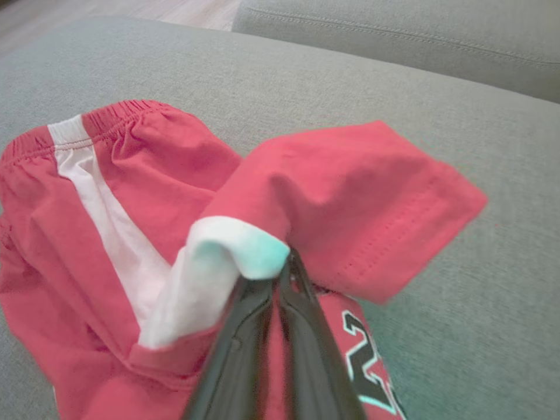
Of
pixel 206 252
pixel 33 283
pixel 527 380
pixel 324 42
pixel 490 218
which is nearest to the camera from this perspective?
pixel 206 252

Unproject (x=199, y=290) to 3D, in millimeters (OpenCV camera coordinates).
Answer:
(-24, 25, 85)

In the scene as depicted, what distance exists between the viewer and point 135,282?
142 mm

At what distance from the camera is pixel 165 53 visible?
13.20 inches

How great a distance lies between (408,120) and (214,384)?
0.242 metres

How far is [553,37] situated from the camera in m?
0.394

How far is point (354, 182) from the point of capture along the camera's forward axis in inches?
3.76

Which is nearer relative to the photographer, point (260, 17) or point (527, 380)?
point (527, 380)

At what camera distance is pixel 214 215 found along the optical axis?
8.2cm

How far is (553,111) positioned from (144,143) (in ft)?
1.090

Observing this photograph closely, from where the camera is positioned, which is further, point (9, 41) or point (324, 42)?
point (9, 41)

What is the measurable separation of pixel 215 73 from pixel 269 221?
264 mm

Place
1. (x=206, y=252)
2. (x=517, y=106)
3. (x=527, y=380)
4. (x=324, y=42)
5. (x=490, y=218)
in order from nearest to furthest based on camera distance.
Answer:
(x=206, y=252), (x=527, y=380), (x=490, y=218), (x=517, y=106), (x=324, y=42)

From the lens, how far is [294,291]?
8.0cm

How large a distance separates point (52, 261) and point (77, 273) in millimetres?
20

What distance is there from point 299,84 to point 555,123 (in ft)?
0.715

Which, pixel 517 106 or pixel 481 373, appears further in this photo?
pixel 517 106

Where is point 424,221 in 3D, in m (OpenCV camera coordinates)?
(0.049, 0.004, 0.098)

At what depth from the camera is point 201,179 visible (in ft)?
0.572

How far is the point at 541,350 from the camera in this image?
0.136 m

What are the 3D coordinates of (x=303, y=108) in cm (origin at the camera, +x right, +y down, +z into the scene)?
(1.9, -8.6, 25.3)

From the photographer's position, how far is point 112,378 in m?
0.130

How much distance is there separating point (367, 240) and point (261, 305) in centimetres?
4.3
